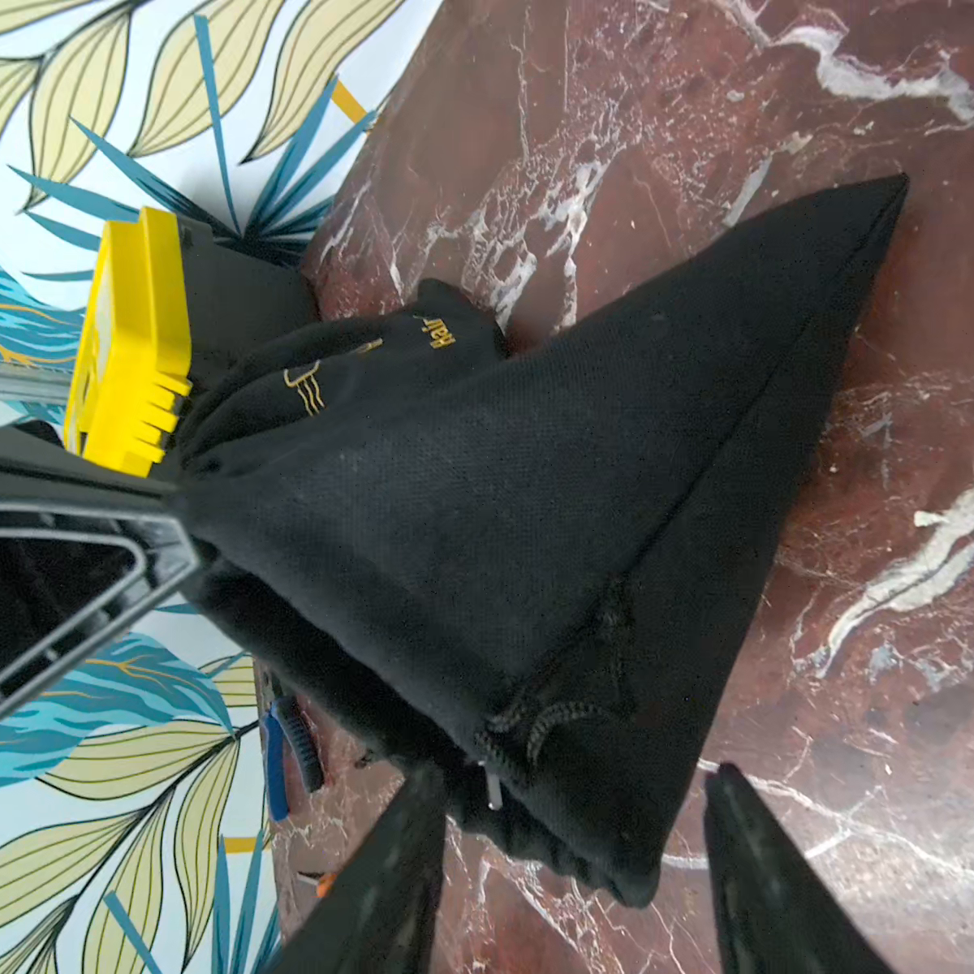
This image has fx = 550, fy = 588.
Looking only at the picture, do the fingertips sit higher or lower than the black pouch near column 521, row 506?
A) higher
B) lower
B
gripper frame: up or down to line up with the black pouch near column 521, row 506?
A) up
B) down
A
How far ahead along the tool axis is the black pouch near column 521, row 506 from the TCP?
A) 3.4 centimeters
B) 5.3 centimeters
B
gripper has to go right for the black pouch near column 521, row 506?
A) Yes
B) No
B
